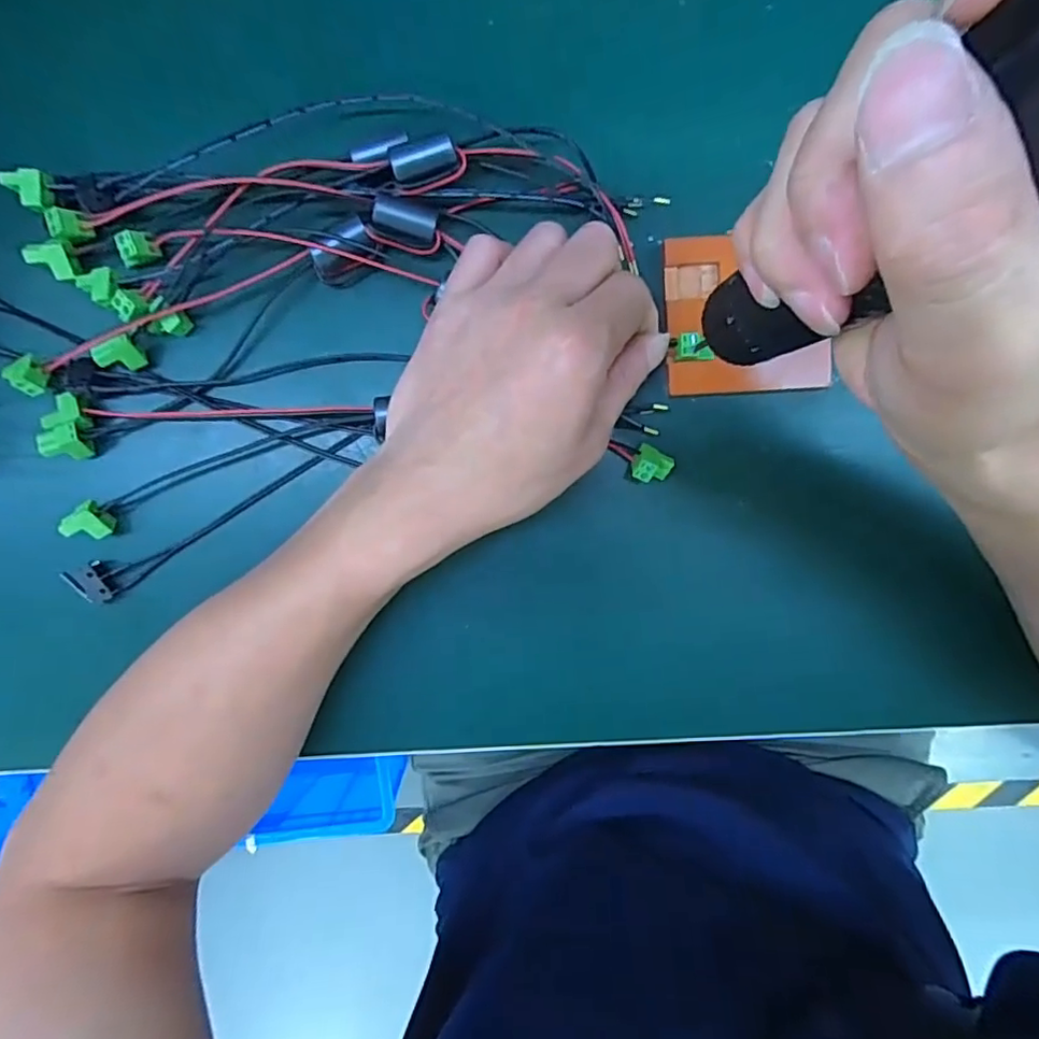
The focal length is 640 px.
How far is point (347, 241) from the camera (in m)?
0.288
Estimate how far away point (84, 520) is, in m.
0.301
